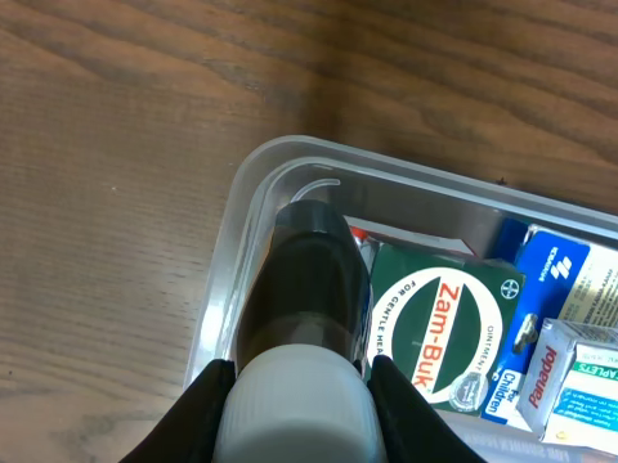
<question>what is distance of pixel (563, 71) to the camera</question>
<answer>21.2 cm</answer>
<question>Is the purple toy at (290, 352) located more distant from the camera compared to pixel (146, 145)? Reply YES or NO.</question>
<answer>can't see any purple toy</answer>
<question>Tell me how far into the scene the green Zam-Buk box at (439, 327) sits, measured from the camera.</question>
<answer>16.4 cm</answer>
